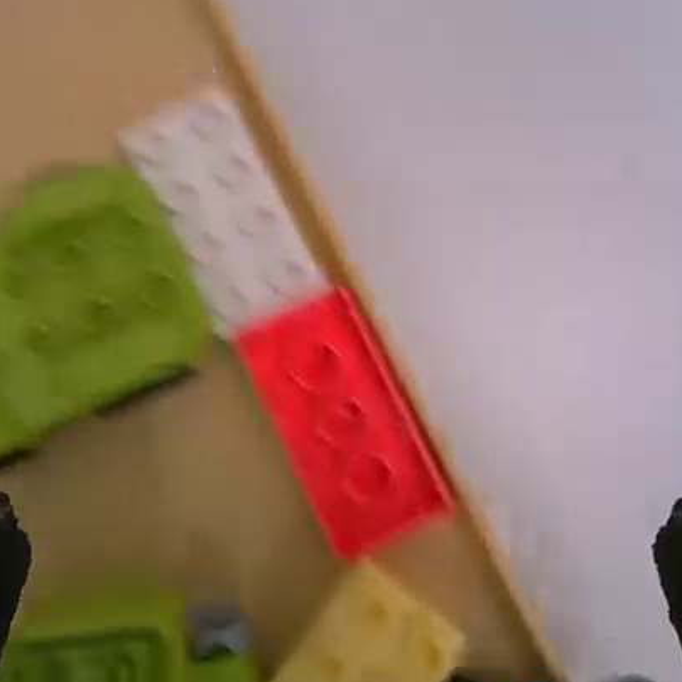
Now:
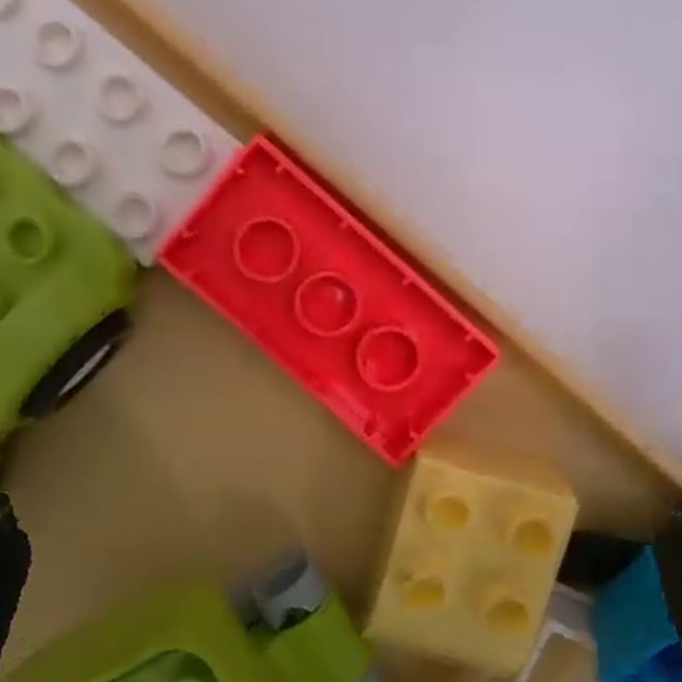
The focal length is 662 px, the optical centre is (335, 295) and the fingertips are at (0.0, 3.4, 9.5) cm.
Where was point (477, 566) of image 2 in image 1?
[377, 663]
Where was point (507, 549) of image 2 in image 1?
[404, 656]
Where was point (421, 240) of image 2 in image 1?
[425, 403]
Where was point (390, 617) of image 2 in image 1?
[293, 679]
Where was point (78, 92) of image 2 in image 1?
[232, 205]
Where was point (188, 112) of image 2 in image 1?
[302, 252]
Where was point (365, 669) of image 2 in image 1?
out of view
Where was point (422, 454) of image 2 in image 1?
[365, 560]
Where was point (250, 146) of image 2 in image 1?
[334, 291]
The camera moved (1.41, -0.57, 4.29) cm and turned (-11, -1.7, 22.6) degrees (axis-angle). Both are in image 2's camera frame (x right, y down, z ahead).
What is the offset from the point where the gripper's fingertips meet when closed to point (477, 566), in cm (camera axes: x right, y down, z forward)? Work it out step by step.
Same point in image 1: (377, 663)
Lens distortion: small
Without the rotation = (377, 663) rotated by (11, 1.7, -22.6) degrees = (497, 472)
Shift in y = 472 - 566 = -94 px
Pixels from centre = 472 - 295 = 177 px
Depth = (focal length * move down - pixels from centre * move ahead) / shift = (662 * (-0.57) - 177 * 4.29) / (-94) = (-377.34 - 759.33) / (-94) = -1136.67 / (-94) = 12.1 cm
Right of the camera = (x - centre x) * depth / focal length = (477 - 335) * 12.1 / 662 = 2.6 cm
Down from the camera = (y - centre y) * depth / focal length = (566 - 295) * 12.1 / 662 = 5.0 cm
Offset = (right, down, depth) - fingertips = (2.6, 5.0, 12.1) - (0.0, 3.4, 9.5) = (2.6, 1.6, 2.6) cm
Between the fingers? no
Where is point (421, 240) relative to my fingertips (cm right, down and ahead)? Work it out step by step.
Same point in image 1: (425, 403)
Lens distortion: small
Without the rotation = (425, 403) rotated by (11, 1.7, -22.6) degrees = (454, 232)
Shift in x = 454 - 421 = 33 px
Pixels from centre = 454 - 335 = 119 px
Depth = (focal length * move right - pixels from centre * move ahead) / shift = (662 * 1.41 - 119 * 4.29) / 33 = (933.42 - 510.51) / 33 = 422.91 / 33 = 12.8 cm
Right of the camera = (x - centre x) * depth / focal length = (421 - 335) * 12.8 / 662 = 1.7 cm
Down from the camera = (y - centre y) * depth / focal length = (240 - 295) * 12.8 / 662 = -1.1 cm
Offset = (right, down, depth) - fingertips = (1.7, -1.1, 12.8) - (0.0, 3.4, 9.5) = (1.7, -4.5, 3.3) cm
Between the fingers? no
